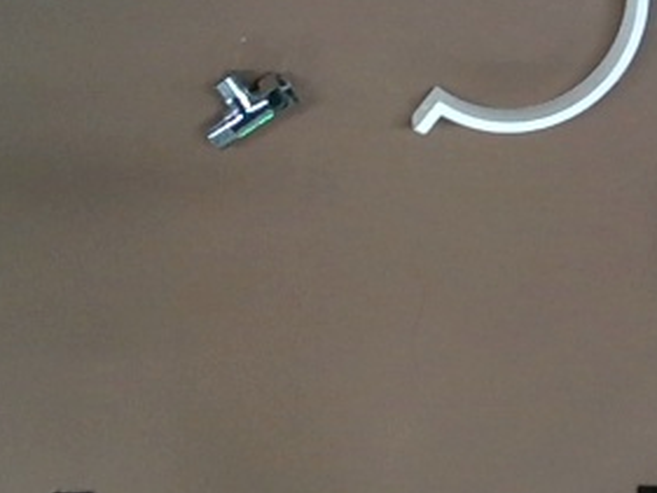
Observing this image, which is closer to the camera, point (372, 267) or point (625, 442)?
point (372, 267)

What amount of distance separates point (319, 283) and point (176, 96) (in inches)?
6.11

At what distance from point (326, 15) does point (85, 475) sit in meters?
0.38

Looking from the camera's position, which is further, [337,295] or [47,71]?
[337,295]

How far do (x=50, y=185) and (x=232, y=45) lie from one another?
0.15 meters

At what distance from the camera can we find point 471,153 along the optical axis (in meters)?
0.57

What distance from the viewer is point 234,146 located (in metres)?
0.58

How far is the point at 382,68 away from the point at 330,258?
0.436 feet

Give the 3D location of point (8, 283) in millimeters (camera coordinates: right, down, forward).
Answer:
(-209, 23, 626)

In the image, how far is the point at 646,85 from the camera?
55.2cm

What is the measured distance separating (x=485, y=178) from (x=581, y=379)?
0.563ft

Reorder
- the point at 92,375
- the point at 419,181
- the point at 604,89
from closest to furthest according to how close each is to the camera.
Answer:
the point at 604,89 < the point at 419,181 < the point at 92,375

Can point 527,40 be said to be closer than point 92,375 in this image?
Yes

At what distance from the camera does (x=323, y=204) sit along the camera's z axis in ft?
1.95

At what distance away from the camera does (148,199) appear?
0.60 metres

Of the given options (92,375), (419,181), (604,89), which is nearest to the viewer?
(604,89)

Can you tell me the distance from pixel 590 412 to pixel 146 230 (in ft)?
1.11

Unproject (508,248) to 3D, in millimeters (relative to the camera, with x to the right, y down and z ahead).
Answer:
(121, 1, 603)

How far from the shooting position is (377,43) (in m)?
0.55

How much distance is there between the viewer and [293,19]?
54.4 cm

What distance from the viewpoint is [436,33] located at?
544 mm

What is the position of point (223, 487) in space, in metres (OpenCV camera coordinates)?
(-0.075, 0.174, 0.690)

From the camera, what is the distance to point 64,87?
1.863 feet
